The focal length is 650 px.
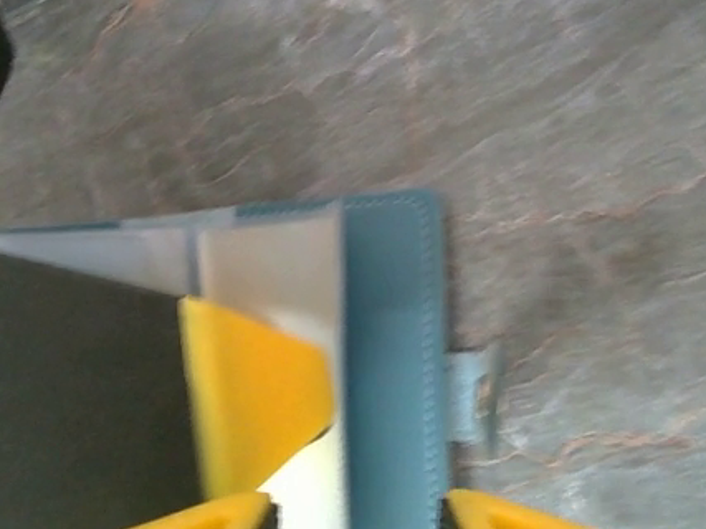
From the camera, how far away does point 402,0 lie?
169 mm

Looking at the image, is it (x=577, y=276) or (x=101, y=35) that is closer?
(x=577, y=276)

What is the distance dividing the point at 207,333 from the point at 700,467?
0.117 metres

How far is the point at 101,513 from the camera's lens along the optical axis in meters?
0.093

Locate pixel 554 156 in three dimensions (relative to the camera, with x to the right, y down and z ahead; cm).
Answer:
(4.9, -2.6, 15.6)

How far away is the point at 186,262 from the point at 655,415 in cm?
13.3

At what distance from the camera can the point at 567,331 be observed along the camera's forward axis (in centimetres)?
15.6

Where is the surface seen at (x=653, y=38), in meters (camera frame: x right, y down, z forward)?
(0.069, -0.052, 0.148)

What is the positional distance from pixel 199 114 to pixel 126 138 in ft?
0.089

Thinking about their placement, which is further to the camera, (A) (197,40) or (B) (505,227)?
(A) (197,40)

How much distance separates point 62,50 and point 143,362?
6.02 inches

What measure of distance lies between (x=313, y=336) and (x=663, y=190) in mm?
94

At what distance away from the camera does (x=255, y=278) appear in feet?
0.598

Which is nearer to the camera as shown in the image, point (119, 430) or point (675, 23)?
point (119, 430)

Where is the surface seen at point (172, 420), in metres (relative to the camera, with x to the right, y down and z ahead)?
(-0.028, 0.024, 0.099)

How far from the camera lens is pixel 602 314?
0.153 m

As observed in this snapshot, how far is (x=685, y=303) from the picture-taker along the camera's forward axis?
0.147 meters

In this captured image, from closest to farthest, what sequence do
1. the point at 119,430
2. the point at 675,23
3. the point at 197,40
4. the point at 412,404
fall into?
the point at 119,430
the point at 675,23
the point at 412,404
the point at 197,40

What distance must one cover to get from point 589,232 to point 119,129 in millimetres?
142

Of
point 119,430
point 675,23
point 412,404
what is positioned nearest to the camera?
point 119,430

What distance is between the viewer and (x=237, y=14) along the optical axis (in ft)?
0.613

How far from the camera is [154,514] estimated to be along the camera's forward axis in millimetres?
96

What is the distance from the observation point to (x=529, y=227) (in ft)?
0.521
